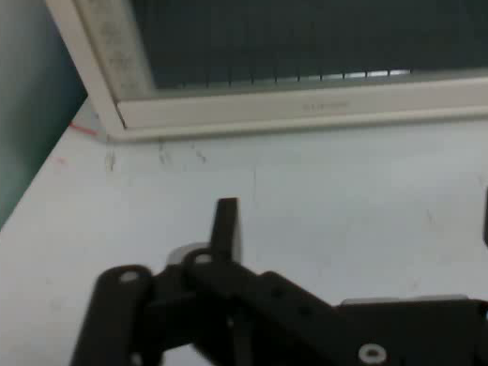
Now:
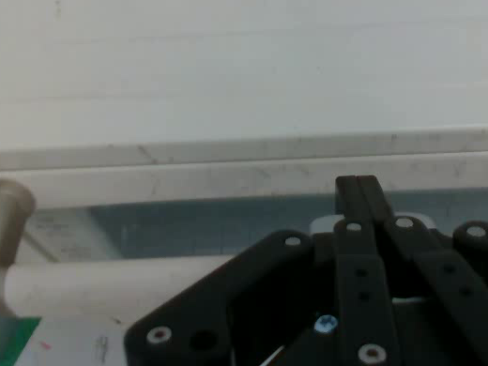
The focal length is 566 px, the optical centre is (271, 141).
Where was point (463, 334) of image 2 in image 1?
on the gripper
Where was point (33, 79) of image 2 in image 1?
out of view
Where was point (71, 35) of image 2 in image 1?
out of view
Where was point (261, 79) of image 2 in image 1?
out of view
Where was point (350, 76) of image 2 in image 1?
out of view
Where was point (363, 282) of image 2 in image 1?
on the gripper
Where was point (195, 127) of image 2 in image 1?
out of view
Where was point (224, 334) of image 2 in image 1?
on the gripper
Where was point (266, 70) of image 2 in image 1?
out of view
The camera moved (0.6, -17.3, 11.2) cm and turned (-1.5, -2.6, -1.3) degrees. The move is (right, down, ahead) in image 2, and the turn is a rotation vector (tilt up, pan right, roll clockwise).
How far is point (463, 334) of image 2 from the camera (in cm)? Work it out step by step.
Same point in image 1: it moves with the camera, so can't triangulate
Estimated depth: about 9.7 cm
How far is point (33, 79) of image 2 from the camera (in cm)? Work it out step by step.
Same point in image 1: out of view, so can't triangulate
Estimated depth: about 22.9 cm
